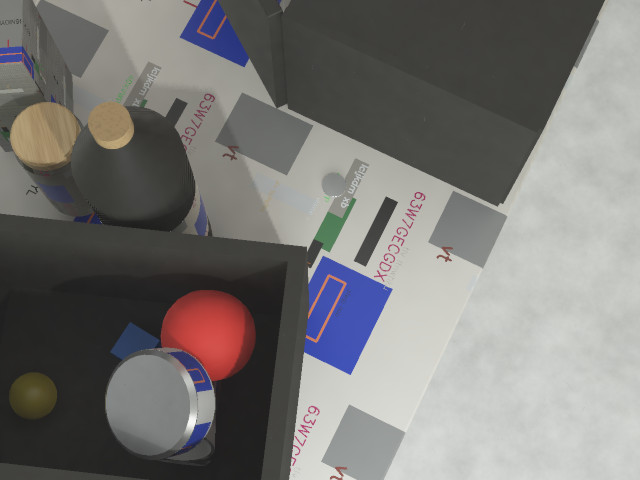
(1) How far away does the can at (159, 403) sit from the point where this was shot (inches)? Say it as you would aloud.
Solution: Thirty-three inches.
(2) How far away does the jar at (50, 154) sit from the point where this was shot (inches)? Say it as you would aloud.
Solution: Thirty-seven inches.
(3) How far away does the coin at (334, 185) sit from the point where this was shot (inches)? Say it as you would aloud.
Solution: Forty-three inches.
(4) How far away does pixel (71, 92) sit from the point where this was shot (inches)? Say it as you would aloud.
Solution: Forty-four inches.
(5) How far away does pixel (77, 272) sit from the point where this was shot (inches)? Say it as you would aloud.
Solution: Thirty-eight inches.
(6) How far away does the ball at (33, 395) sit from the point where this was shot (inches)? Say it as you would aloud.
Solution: Thirty-nine inches.
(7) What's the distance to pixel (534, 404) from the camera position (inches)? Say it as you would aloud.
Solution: Sixty-five inches.
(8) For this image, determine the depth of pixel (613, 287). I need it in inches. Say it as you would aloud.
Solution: Sixty-seven inches.
